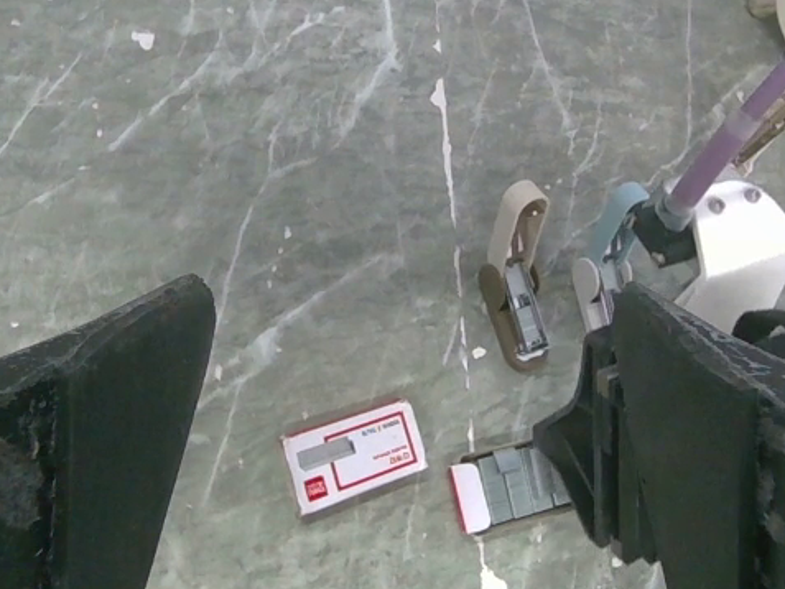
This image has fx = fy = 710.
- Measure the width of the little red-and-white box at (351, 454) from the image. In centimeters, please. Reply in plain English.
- Close to 3.8 centimeters.
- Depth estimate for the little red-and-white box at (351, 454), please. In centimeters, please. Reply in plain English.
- That's 35.3 centimeters.
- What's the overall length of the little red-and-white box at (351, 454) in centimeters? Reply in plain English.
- It measures roughly 6.6 centimeters.
